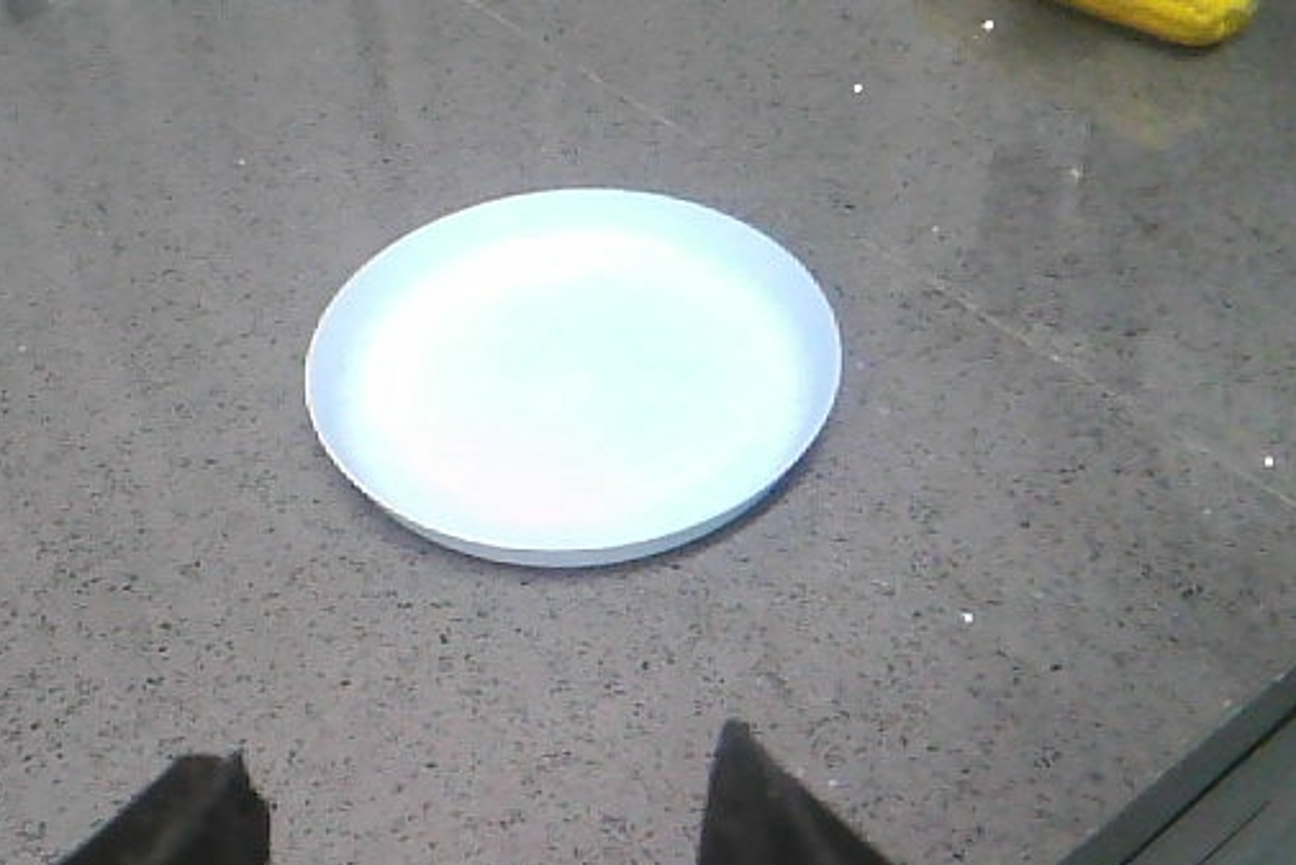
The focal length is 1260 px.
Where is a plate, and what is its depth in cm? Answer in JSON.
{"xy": [568, 378], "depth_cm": 45.0}
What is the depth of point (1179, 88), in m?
0.534
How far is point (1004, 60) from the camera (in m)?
0.559
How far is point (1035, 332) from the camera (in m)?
0.448
